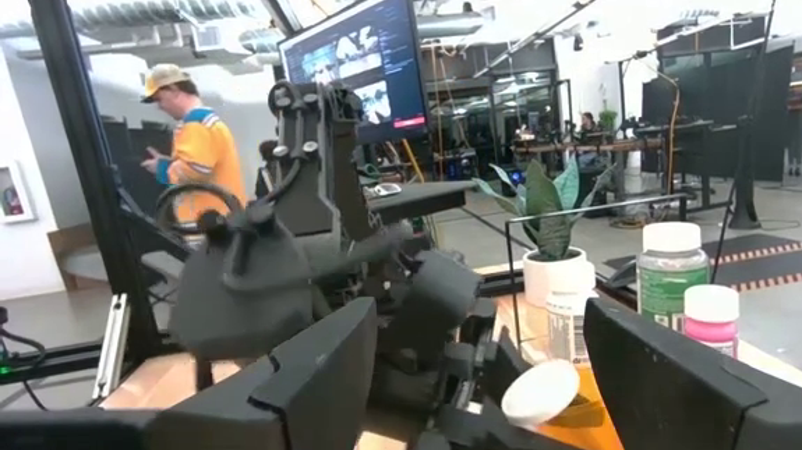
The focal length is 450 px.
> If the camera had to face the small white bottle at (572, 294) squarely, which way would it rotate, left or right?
right
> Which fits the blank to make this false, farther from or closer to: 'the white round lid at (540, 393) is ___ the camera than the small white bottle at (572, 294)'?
farther from
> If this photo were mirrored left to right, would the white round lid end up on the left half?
yes
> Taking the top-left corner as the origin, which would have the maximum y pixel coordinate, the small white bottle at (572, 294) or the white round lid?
the white round lid
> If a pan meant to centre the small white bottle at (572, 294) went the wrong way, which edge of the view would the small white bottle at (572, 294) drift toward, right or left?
right
